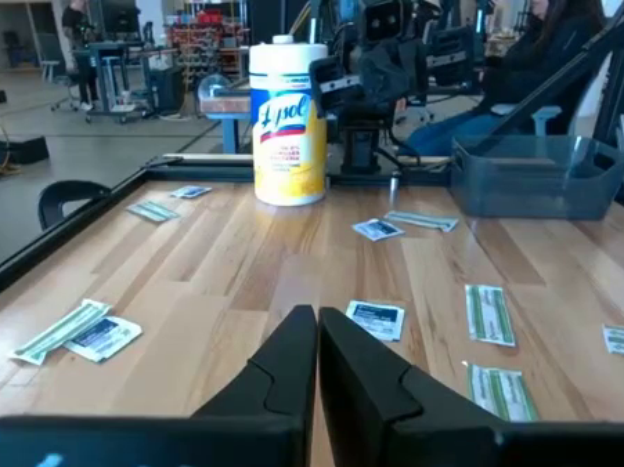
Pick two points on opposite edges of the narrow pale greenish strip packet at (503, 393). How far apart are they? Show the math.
True size ≈ 4.0 cm
Edge pixels: (470, 389), (530, 398)
Size in pixels = sqrt((530 - 470)^2 + (398 - 389)^2) = 61 px
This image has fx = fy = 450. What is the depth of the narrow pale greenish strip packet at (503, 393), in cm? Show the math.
Depth = focal length * true size / size in pixels = 450 * 4.0 / 61 = 29.5 cm
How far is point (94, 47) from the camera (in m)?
4.400
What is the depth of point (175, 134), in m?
4.036
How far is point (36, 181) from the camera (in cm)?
345.2
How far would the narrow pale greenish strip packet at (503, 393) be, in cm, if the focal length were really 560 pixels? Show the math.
Depth = focal length * true size / size in pixels = 560 * 4.0 / 61 = 36.7 cm
